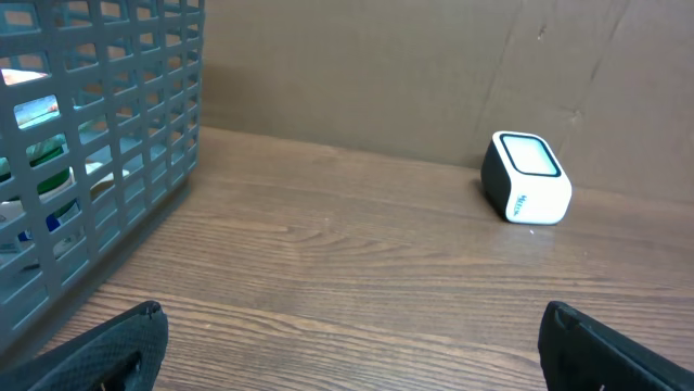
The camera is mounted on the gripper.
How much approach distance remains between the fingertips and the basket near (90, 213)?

It's 145 millimeters.

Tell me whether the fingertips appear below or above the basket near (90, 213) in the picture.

The fingertips appear below the basket near (90, 213) in the picture.

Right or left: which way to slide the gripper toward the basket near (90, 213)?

Left, that's it.

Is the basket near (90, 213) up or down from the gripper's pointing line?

Shift down.

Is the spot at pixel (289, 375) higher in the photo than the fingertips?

No.

